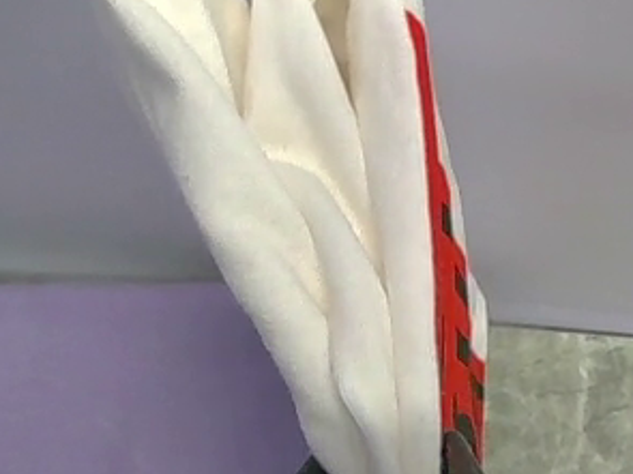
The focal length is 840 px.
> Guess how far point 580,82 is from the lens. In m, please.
0.244 metres
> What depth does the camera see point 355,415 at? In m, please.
0.120 metres
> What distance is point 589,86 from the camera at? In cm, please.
24.6 centimetres
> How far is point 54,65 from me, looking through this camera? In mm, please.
255 millimetres
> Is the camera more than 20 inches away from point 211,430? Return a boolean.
False
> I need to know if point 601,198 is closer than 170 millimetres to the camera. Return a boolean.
False
